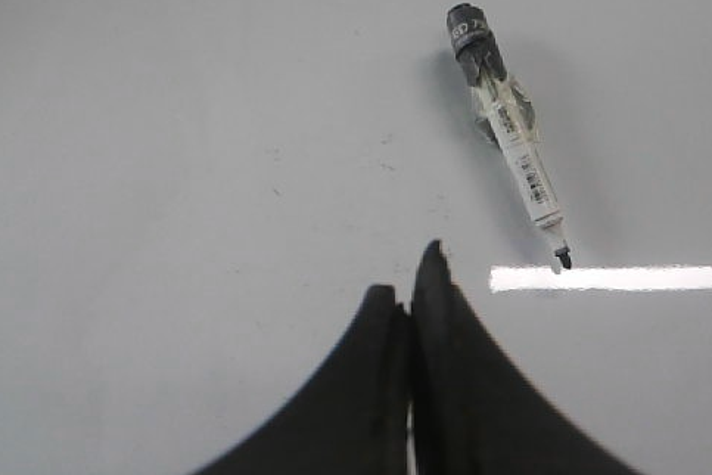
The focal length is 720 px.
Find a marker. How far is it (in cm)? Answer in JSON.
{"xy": [501, 106], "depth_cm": 34.0}
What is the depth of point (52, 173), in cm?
37.2
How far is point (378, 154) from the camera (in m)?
0.364
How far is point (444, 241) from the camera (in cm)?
35.0
